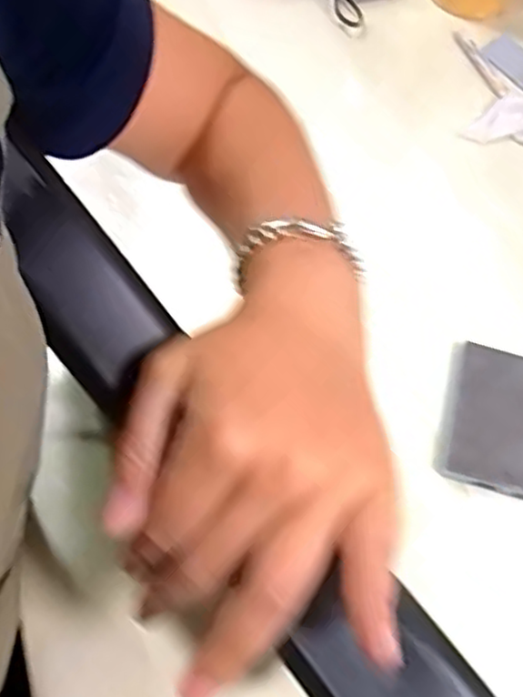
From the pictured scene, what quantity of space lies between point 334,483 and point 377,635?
46mm

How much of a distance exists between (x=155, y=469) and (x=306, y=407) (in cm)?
5.5

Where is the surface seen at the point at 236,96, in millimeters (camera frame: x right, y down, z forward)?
(-13, -133, 364)

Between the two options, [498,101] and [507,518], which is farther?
[498,101]

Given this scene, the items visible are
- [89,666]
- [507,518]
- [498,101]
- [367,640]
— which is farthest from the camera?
[498,101]

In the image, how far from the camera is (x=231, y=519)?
219mm

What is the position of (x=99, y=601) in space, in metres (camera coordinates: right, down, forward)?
(-0.109, 0.170, 0.476)

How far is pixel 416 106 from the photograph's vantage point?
0.749 meters

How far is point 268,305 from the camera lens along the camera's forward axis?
0.257 meters

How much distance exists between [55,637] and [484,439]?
0.338 metres

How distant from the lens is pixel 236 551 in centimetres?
22.0

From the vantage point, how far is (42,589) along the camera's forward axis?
481 mm

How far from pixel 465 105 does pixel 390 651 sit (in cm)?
68.7

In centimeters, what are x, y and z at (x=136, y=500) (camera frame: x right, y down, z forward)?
(-4.1, 5.0, 23.4)

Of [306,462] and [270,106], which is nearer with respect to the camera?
[306,462]

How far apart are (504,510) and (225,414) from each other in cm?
37.9

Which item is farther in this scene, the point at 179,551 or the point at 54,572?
the point at 54,572

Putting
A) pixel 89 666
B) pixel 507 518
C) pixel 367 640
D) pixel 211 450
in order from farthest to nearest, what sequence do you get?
pixel 507 518, pixel 89 666, pixel 211 450, pixel 367 640

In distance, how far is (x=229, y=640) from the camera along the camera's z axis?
21.5cm

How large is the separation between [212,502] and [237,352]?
0.050m

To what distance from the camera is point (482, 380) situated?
0.563 metres

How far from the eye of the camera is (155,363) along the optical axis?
24.5cm

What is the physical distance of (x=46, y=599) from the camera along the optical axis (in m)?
0.479
